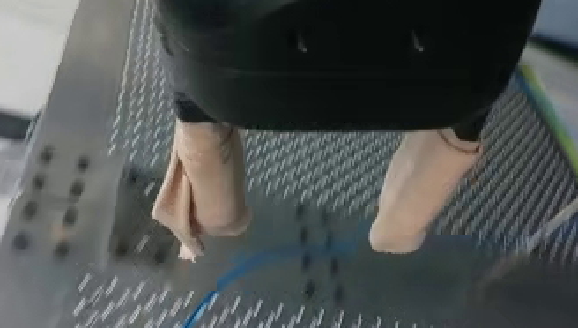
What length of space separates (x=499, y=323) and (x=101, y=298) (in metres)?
0.404

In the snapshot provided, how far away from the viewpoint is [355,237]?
558 mm

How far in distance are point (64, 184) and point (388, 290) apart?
31.7cm

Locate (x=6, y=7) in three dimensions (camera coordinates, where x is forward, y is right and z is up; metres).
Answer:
(0.620, -0.324, 0.179)

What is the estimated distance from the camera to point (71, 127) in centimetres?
49.7

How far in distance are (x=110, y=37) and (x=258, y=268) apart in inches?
12.65

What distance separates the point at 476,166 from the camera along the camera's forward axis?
764 millimetres

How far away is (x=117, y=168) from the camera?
1.595ft

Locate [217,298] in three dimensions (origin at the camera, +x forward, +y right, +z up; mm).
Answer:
(438, -59, -111)

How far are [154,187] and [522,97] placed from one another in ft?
2.553

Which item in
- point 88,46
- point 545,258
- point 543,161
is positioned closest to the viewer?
point 88,46

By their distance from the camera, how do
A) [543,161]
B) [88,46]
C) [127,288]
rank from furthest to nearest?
[543,161], [88,46], [127,288]

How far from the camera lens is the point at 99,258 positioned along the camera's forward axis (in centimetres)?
41.8

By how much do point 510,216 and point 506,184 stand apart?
0.069 meters

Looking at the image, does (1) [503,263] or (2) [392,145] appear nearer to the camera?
(1) [503,263]

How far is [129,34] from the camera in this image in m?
0.627

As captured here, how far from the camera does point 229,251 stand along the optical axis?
18.75 inches

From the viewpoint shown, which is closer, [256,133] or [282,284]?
[282,284]

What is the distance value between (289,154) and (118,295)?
26.4 cm

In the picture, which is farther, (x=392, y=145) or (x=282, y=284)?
(x=392, y=145)

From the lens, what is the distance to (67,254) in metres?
0.409

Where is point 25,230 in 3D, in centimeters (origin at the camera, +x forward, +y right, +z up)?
(40.8, -20.1, -5.1)

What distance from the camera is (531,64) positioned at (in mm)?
1152
